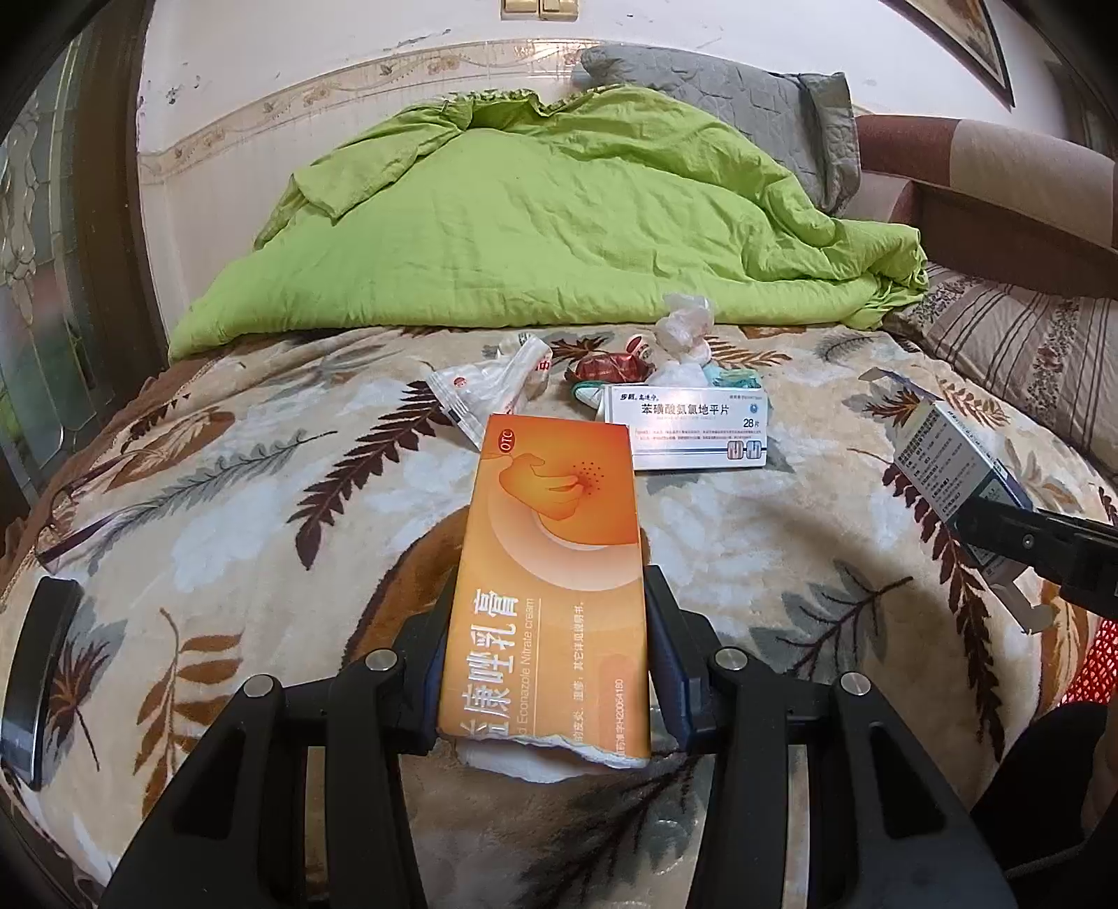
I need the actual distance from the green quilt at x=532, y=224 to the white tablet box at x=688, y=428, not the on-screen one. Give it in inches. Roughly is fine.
Around 18 inches
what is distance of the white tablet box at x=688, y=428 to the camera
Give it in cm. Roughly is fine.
Around 26 centimeters
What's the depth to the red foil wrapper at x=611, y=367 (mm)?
Around 336 millimeters
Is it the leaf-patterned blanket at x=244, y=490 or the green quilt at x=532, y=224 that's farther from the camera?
The green quilt
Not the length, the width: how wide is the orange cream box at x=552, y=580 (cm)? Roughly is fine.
Around 5 centimeters
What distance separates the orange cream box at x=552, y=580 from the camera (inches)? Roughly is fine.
Around 4 inches
